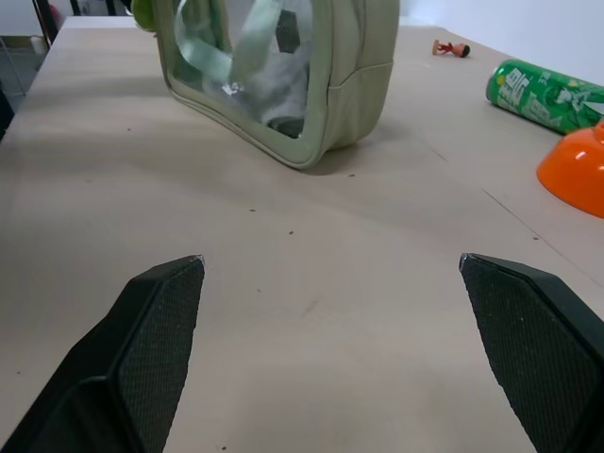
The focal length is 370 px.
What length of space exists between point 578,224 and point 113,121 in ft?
1.399

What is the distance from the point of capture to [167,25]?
1.226ft

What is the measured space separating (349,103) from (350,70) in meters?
0.025

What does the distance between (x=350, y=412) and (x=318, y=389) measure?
0.017m

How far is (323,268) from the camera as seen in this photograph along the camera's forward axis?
0.231 metres

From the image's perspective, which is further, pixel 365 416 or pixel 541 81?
pixel 541 81

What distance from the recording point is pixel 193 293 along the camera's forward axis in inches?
3.66

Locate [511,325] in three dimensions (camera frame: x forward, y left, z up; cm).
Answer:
(7.9, -4.4, -2.2)

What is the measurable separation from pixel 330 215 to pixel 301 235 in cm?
3.3

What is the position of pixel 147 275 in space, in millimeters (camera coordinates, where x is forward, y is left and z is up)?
(79, 33, -11)

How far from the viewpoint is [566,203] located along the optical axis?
315 mm

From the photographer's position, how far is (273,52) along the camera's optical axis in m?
0.279

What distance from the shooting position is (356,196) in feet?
0.973

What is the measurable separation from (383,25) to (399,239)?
159 millimetres

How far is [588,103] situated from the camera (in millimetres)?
388

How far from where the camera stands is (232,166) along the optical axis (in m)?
0.319

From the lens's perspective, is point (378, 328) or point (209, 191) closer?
point (378, 328)

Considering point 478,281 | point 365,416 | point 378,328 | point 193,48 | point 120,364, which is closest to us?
point 120,364

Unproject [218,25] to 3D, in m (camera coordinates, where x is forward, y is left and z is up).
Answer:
(0.361, 0.080, 0.193)

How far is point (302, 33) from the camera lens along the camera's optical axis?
0.268 meters

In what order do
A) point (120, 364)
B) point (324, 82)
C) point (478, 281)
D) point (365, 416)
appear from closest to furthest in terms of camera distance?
point (120, 364), point (478, 281), point (365, 416), point (324, 82)

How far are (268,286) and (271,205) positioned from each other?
8.0 centimetres

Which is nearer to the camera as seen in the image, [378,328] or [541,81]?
[378,328]
